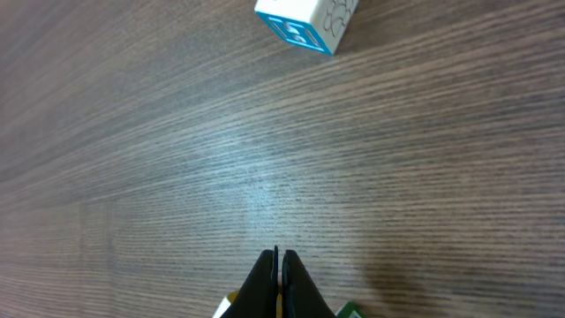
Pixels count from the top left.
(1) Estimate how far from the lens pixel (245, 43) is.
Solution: Around 6.4in.
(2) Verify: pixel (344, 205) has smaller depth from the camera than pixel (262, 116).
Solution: Yes.
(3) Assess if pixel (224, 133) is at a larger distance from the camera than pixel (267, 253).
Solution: Yes.
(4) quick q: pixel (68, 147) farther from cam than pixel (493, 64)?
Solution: Yes.
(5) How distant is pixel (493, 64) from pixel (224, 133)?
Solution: Around 4.9in.
